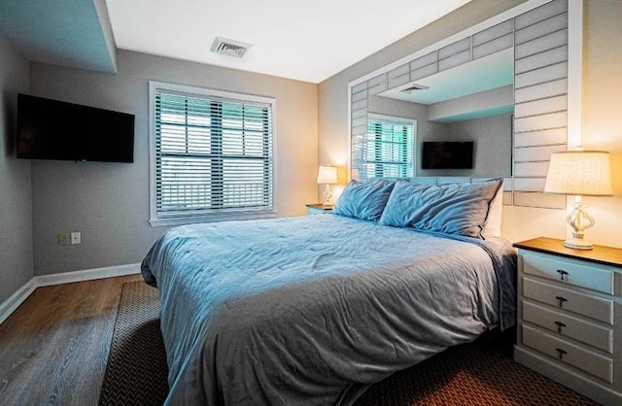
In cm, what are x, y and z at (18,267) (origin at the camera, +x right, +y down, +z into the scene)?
(-259, 57, 274)

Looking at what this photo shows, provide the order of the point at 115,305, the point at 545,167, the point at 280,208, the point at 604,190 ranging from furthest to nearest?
the point at 280,208
the point at 115,305
the point at 545,167
the point at 604,190

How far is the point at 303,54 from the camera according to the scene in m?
3.57

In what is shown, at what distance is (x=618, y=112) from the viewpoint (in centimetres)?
177

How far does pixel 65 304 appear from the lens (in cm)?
269

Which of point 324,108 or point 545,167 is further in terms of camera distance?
point 324,108

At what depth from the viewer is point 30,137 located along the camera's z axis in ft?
8.89

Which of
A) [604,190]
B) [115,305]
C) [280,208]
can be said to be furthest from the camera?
[280,208]

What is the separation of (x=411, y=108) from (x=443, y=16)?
80 centimetres

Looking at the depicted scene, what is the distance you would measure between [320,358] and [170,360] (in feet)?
2.05

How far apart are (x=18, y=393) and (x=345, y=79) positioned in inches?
158

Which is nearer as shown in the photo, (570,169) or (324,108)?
(570,169)

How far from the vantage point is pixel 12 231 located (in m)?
2.61

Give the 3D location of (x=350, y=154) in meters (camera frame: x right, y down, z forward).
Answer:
(0.50, -0.61, 3.95)

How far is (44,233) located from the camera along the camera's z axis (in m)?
3.15

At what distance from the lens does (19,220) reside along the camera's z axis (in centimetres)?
279

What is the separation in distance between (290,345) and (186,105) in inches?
136

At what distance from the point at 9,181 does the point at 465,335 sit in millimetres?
3586

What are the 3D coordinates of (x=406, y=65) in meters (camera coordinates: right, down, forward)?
(0.95, -1.36, 3.06)

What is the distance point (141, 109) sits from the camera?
3.50 m

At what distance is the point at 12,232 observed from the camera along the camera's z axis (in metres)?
2.61

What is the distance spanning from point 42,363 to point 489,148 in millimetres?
3347

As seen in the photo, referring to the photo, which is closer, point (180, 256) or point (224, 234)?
point (180, 256)
